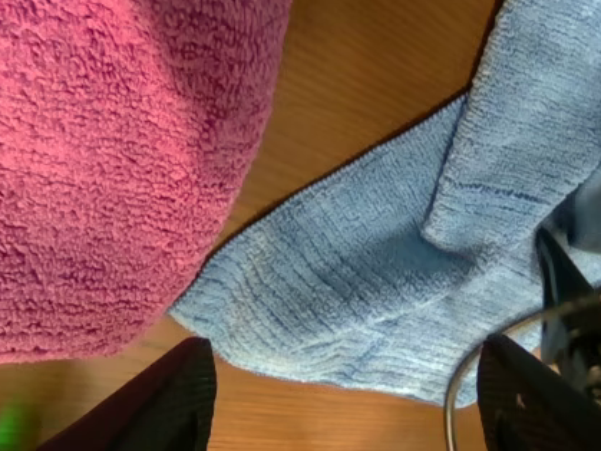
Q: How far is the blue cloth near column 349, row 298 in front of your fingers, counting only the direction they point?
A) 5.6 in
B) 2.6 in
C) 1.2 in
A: A
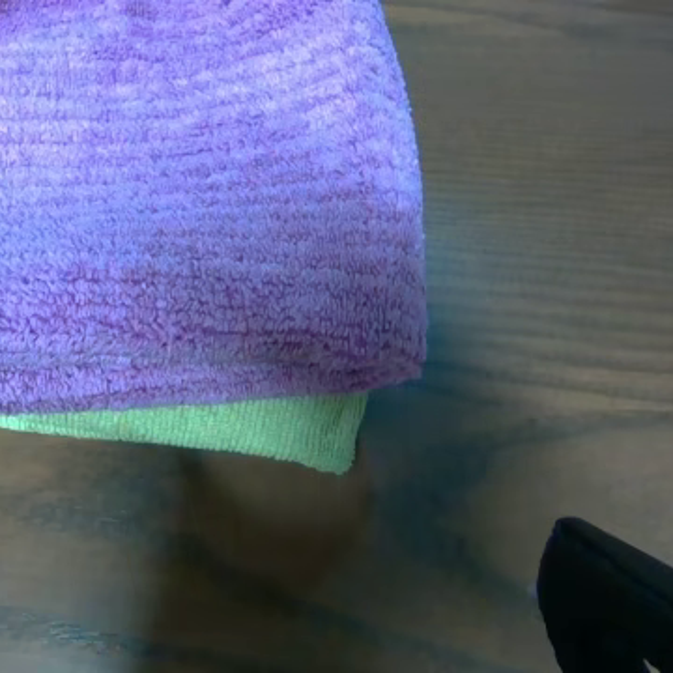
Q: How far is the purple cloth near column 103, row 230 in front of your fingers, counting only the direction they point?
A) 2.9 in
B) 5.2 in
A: A
